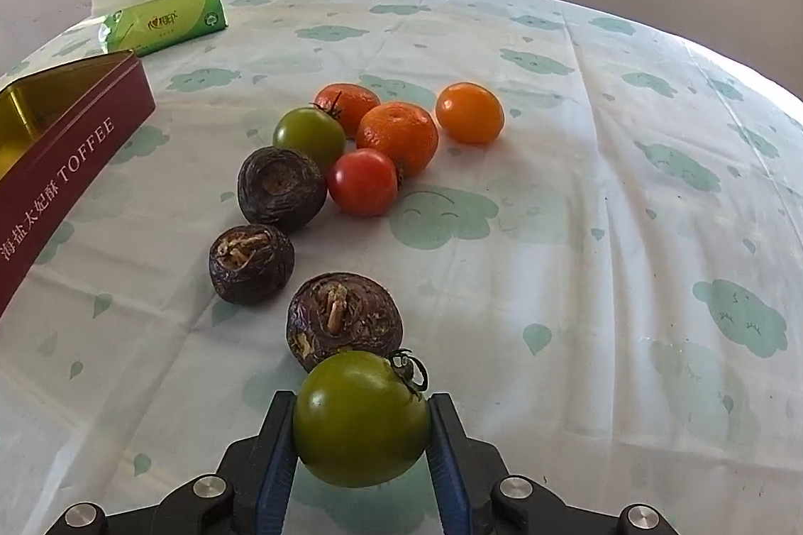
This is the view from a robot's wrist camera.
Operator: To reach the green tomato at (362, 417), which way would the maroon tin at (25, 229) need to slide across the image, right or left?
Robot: right
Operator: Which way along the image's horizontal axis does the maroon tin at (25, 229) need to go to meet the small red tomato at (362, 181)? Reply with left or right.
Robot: right
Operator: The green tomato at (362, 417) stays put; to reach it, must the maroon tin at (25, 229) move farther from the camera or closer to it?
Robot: closer
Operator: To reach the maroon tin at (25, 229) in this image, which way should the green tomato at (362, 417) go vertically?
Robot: up
